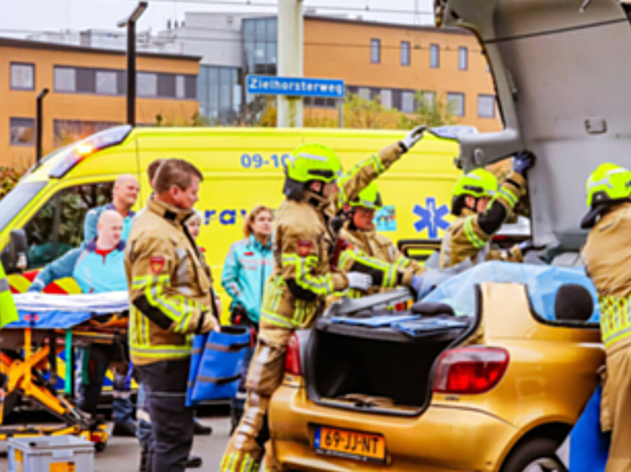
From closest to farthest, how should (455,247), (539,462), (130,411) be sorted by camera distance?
1. (539,462)
2. (455,247)
3. (130,411)

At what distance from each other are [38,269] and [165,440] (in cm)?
595

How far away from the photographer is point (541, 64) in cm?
919

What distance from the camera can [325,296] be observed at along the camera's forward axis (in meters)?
7.10

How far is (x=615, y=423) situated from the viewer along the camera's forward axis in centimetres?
609

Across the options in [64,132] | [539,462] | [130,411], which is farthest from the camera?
[64,132]

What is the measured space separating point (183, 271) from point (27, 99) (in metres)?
66.7

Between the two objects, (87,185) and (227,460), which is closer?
(227,460)

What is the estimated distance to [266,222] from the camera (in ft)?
35.9

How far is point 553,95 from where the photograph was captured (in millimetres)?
9310

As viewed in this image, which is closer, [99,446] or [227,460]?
[227,460]

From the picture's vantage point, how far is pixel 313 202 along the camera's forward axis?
7139mm

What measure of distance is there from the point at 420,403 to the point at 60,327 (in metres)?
3.76

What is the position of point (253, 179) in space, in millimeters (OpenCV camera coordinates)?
(-588, -544, 12336)

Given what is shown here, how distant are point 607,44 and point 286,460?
3799 mm

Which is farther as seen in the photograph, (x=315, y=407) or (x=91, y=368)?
(x=91, y=368)

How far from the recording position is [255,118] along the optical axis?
58335mm

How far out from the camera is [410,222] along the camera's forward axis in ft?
42.3

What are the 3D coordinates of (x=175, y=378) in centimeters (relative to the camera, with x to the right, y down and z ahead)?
(-69, 70, 634)

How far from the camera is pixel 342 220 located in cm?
765

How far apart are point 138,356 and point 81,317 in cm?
331

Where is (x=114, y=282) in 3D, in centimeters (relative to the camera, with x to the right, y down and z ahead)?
(-165, 38, 1061)

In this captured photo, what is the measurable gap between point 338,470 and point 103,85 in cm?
6825
